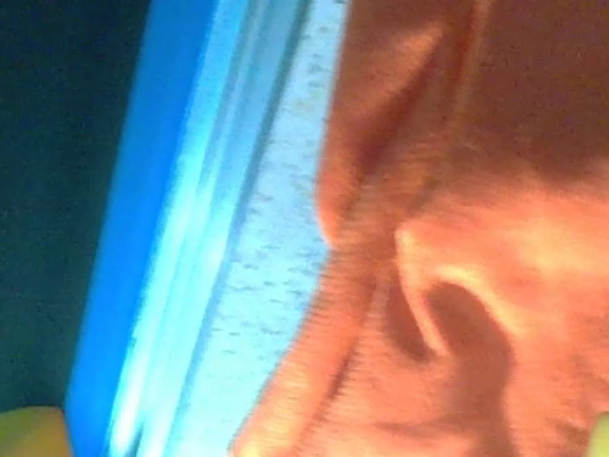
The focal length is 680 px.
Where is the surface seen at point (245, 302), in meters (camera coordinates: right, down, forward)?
(-0.020, 0.026, 0.242)

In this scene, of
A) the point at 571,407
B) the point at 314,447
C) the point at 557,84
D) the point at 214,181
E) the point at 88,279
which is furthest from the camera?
the point at 88,279

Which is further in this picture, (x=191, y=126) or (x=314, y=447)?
(x=191, y=126)

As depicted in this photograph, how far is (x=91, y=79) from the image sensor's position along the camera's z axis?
0.761 feet

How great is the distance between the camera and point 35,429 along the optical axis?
87 millimetres

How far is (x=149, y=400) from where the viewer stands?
11.18 inches

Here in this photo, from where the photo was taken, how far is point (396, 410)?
0.565 ft

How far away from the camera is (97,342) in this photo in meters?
0.30

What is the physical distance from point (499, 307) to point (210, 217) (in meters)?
0.12

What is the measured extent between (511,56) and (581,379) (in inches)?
2.95

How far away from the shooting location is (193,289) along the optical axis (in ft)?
0.84

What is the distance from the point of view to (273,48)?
8.30 inches

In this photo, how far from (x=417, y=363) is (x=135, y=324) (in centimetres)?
15.9

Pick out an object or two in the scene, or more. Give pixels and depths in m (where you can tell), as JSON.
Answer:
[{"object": "blue border rail", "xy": [168, 217], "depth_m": 0.264}, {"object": "orange t-shirt", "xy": [597, 253]}]

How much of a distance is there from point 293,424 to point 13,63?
0.13 metres

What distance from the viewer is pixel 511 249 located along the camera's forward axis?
150mm

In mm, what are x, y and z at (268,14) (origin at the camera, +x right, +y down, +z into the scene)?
(-11, -66, 209)

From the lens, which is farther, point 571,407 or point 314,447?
point 314,447
